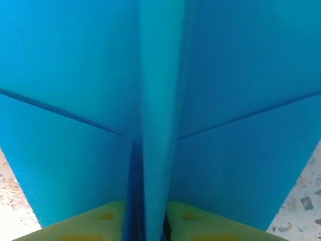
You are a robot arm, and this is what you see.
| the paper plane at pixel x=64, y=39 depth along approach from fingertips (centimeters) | 1.5 |
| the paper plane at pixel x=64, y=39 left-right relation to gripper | left |
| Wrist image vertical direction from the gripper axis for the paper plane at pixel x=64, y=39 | up |
